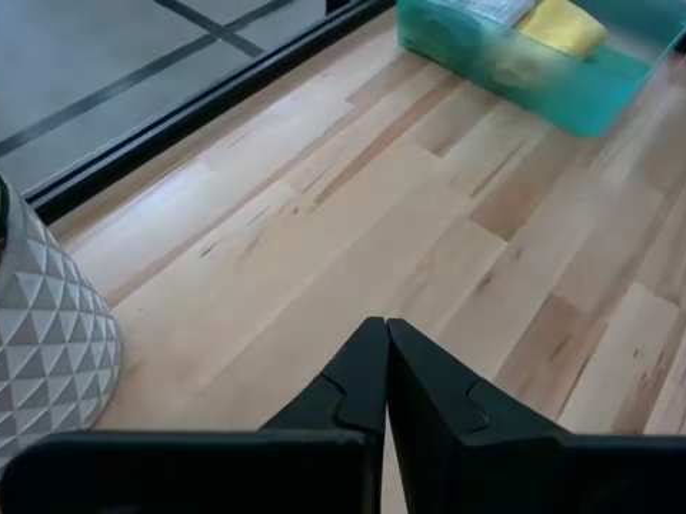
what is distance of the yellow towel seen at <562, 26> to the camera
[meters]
Around 0.470 meters.
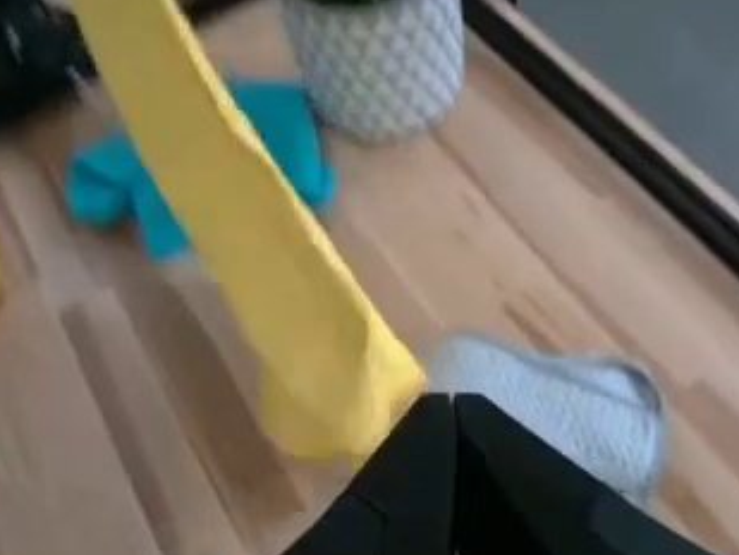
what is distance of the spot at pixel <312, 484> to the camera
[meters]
Around 0.475 meters.
